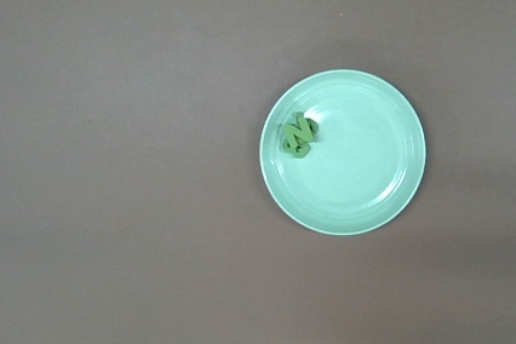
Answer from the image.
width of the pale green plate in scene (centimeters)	20.0
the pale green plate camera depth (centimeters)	59.1
